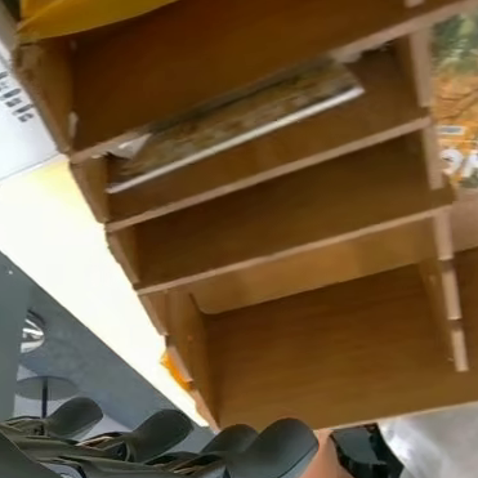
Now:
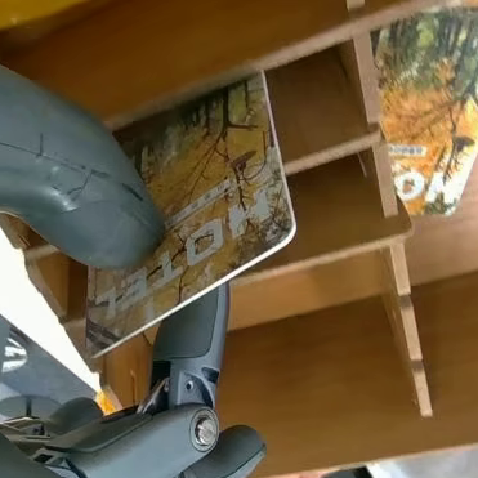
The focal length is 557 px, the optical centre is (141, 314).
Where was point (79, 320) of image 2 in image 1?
[151, 286]
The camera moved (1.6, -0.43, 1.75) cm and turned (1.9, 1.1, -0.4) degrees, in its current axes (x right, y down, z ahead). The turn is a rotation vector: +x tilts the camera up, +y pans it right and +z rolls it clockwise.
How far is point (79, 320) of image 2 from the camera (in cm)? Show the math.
Match in image 1: (151, 286)
Lens distortion: small
Without the rotation = (151, 286) rotated by (-1.9, -1.1, 0.4) degrees = (140, 305)
Parallax in x = 140 − 79 = 61 px
Pixels from centre = 140 − 141 = -1 px
Depth = (focal length × move right − pixels from centre × move ahead) / parallax = (557 × 1.6 − (-1) × 1.75) / 61 = (891.2 − (-1.75)) / 61 = 892.95 / 61 = 14.6 cm
